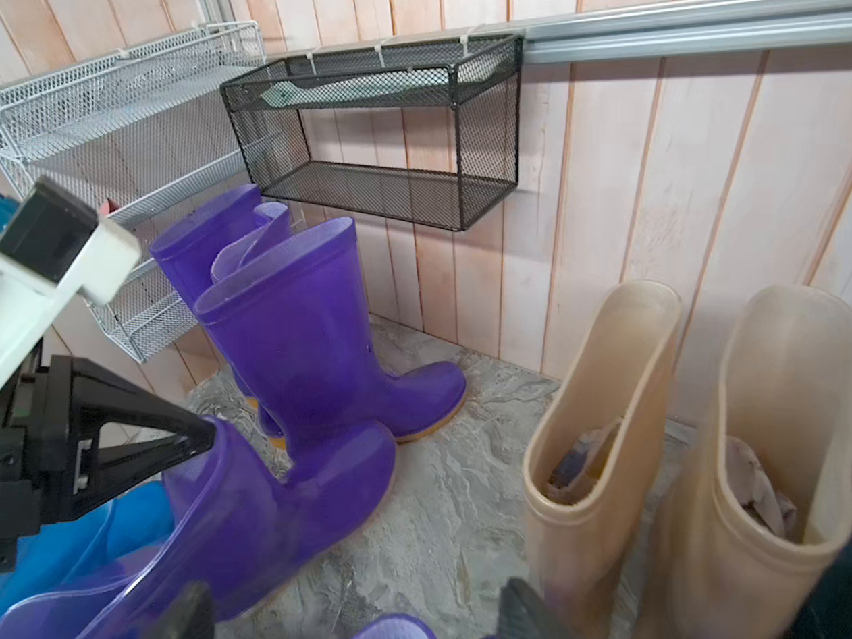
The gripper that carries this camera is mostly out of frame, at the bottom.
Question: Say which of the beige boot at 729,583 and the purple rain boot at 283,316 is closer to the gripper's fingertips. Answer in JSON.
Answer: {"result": "beige boot"}

